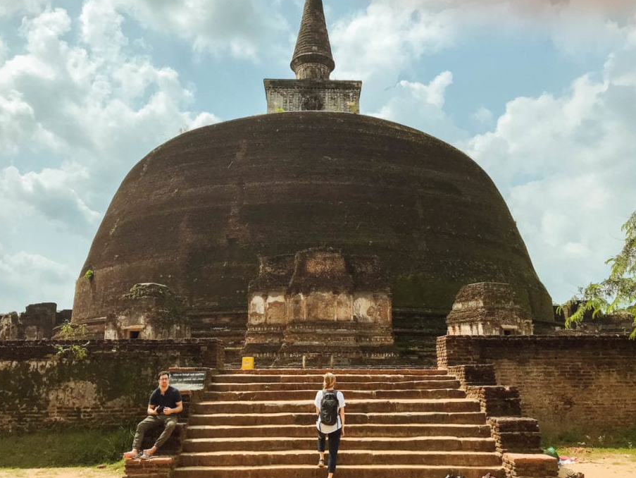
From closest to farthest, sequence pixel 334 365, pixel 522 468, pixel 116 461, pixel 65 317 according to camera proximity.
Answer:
pixel 522 468, pixel 116 461, pixel 334 365, pixel 65 317

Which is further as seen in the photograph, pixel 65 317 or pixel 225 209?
pixel 65 317

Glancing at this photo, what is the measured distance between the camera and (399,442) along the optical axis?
23.8 feet

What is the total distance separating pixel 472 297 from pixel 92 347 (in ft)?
28.8

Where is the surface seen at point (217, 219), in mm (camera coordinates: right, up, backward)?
(-2818, 542, -16760)

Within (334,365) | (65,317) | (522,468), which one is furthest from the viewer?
(65,317)

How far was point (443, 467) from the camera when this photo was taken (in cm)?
685

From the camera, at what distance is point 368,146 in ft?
60.5

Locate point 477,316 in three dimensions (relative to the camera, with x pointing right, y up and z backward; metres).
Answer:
(3.75, -1.83, -14.03)

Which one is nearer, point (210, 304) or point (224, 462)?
point (224, 462)

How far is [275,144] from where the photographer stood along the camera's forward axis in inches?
720

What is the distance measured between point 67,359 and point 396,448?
5265 mm

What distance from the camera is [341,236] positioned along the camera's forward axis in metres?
16.2

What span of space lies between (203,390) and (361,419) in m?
2.22

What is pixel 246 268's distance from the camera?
1577cm

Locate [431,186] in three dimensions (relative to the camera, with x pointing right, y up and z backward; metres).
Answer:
(3.43, 1.59, -18.13)

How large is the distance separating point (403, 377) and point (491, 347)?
1758 millimetres

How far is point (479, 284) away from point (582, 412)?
5.24 metres

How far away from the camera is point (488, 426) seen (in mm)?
7494

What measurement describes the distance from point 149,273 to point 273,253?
12.0ft

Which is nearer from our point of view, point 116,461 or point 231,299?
point 116,461

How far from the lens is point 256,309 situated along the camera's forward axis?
44.4 feet

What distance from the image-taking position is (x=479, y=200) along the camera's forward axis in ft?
62.5
